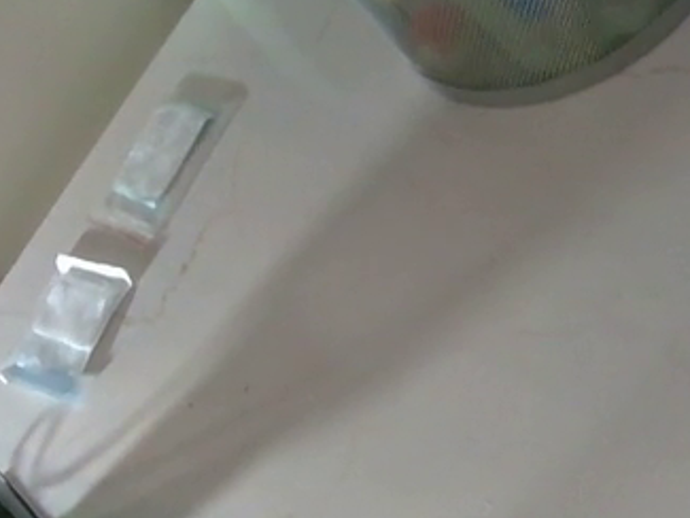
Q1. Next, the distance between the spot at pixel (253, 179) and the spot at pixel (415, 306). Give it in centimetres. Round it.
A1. approximately 18 cm

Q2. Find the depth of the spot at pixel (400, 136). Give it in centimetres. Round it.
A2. approximately 54 cm

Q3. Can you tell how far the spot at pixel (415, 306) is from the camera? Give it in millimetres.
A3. approximately 468 mm

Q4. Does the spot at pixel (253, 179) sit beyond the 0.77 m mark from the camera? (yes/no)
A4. no

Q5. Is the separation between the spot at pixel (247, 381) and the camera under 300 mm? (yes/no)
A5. no

